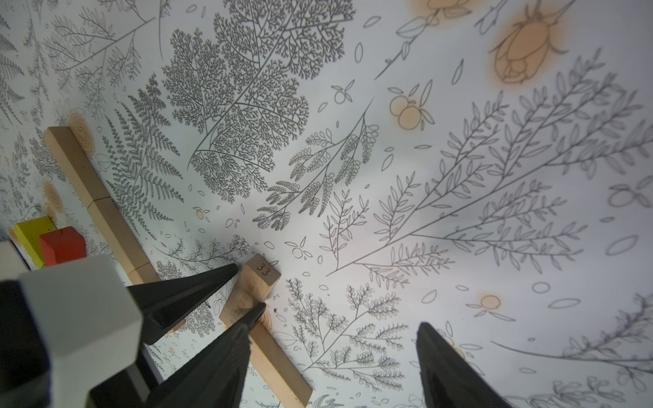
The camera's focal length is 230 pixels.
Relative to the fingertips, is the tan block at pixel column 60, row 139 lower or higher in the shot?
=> Higher
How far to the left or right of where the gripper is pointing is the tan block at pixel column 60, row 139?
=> Left 0.27 m
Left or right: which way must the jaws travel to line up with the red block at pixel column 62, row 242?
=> Left
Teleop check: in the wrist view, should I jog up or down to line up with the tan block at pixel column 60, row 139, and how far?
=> Up 0.04 m
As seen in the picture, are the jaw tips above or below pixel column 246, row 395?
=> Above
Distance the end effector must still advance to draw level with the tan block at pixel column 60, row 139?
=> About 0.16 m
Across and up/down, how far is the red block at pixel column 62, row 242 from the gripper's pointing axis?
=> Left 0.34 m and down 0.08 m
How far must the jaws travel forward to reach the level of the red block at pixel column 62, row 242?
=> About 0.17 m
